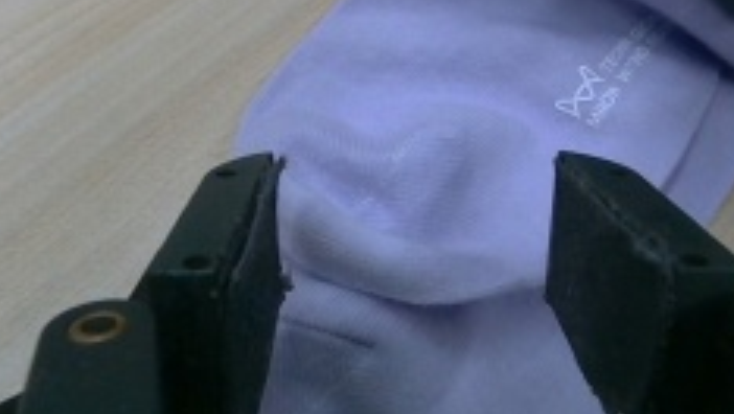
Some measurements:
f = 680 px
How far does the camera sit from pixel <732, 324>? [m] Leave out the unit.
0.069
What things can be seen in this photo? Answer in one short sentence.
A light purple piece of fabric with white printing lies on a wood-grain surface, between two black gripper jaws.
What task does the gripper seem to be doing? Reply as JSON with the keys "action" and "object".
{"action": "grasping or handling", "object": "light purple fabric item"}
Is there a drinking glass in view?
No, there isn't one.
